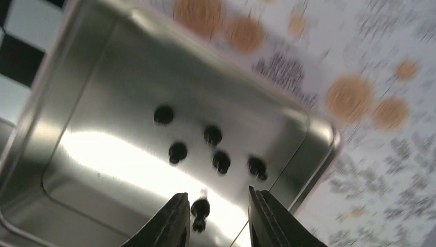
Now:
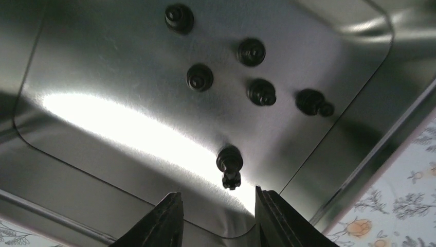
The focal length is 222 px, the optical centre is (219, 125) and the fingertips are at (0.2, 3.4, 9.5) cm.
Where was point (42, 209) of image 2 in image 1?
out of view
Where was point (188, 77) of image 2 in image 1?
[168, 154]
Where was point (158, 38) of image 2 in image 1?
[149, 127]
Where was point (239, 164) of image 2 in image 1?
[206, 212]
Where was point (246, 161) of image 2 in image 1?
[212, 209]
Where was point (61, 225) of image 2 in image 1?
out of view
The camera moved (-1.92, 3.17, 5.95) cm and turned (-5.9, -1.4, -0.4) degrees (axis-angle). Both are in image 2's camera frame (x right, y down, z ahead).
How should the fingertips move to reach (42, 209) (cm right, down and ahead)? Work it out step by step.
Same point in image 1: out of view, so can't triangulate
Depth ≈ 11.4 cm
Right of the camera = (x - centre x) * depth / focal length = (42 - 219) * 11.4 / 222 = -9.1 cm
Down from the camera = (y - centre y) * depth / focal length = (209 - 125) * 11.4 / 222 = 4.3 cm
Offset = (right, down, depth) - fingertips = (-9.1, 4.3, 11.4) - (0.2, 3.4, 9.5) = (-9.3, 0.9, 1.9) cm
If I closed now, would that point be between the fingertips? no
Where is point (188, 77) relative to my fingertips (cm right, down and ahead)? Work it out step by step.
Same point in image 1: (168, 154)
Lens distortion: small
Without the rotation = (168, 154) rotated by (5.9, 1.4, 0.4) degrees = (174, 131)
Shift in y = 131 - 77 = 54 px
Pixels from centre = 131 - 125 = 6 px
Depth = (focal length * move down - pixels from centre * move ahead) / shift = (222 * 3.17 - 6 * 5.95) / 54 = (703.74 - 35.7) / 54 = 668.04 / 54 = 12.4 cm
Right of the camera = (x - centre x) * depth / focal length = (188 - 219) * 12.4 / 222 = -1.7 cm
Down from the camera = (y - centre y) * depth / focal length = (77 - 125) * 12.4 / 222 = -2.7 cm
Offset = (right, down, depth) - fingertips = (-1.7, -2.7, 12.4) - (0.2, 3.4, 9.5) = (-1.9, -6.1, 2.9) cm
If I closed now, would that point be between the fingertips? no
